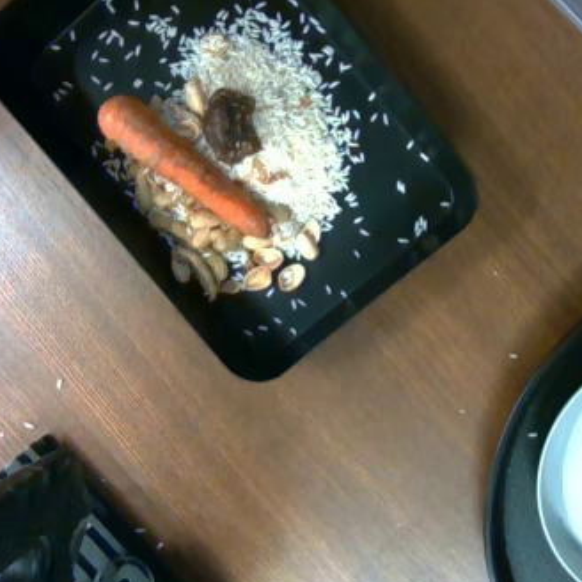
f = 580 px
Sideways adjustment for the black tray located at (36, 45), in cm? left: 21.3
sideways offset the orange carrot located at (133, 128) vs gripper
(in cm) left: 14.0
how far ahead along the gripper direction is the black tray located at (36, 45)
(in cm) Digits only. 31.9
